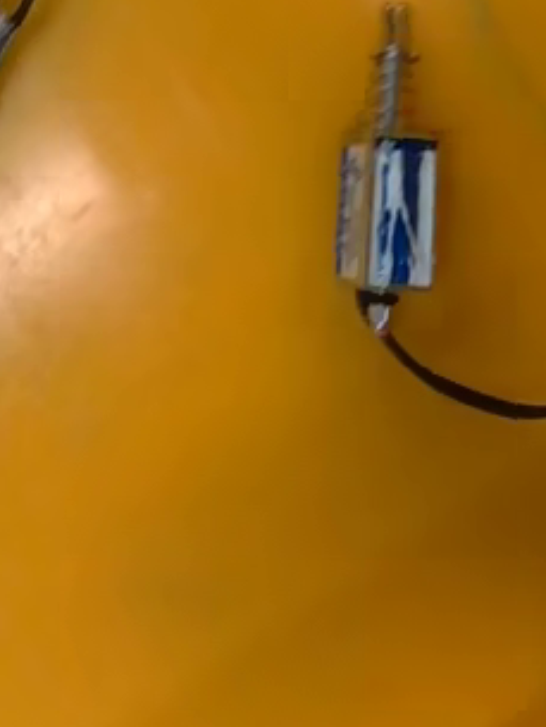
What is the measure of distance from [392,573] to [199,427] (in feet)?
0.181

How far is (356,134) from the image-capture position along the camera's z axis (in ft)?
0.618

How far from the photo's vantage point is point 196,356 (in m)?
0.194

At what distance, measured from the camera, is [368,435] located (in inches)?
7.93

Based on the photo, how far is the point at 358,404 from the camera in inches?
7.87

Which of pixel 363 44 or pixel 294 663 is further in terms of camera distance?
pixel 294 663

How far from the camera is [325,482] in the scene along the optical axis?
203mm

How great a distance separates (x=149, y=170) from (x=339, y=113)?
39 millimetres

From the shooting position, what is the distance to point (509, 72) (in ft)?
0.621

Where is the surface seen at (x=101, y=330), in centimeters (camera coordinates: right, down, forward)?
(-3.5, -0.7, 19.1)

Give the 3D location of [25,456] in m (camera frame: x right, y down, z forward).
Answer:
(-0.051, 0.019, 0.194)

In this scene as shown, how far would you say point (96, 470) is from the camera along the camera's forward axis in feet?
0.645

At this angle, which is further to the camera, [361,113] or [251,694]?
[251,694]

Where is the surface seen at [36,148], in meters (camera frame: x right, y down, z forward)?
(-0.045, -0.041, 0.183)

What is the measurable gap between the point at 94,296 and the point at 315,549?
7.2 centimetres

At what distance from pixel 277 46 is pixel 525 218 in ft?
0.203

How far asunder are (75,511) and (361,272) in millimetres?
78

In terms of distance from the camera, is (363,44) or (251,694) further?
(251,694)

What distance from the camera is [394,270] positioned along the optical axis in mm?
178

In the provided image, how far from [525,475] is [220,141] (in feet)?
0.322

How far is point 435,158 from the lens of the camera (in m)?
0.177
